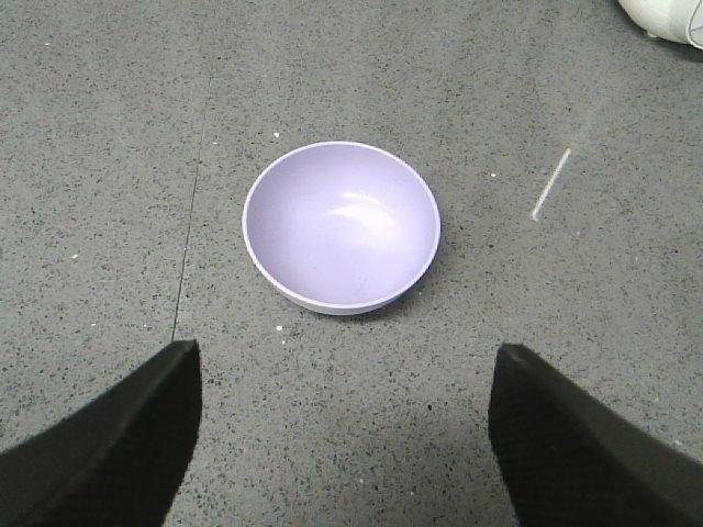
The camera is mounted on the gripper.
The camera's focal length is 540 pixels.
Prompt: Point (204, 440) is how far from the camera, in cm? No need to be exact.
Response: Its depth is about 35 centimeters.

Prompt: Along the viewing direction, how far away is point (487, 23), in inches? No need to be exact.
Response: The depth is 22 inches.

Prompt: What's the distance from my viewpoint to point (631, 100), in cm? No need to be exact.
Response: Roughly 52 centimeters from the viewpoint.

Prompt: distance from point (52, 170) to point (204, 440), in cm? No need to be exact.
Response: About 26 centimeters.

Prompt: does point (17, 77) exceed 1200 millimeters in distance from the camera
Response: no

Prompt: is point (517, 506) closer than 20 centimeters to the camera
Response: yes

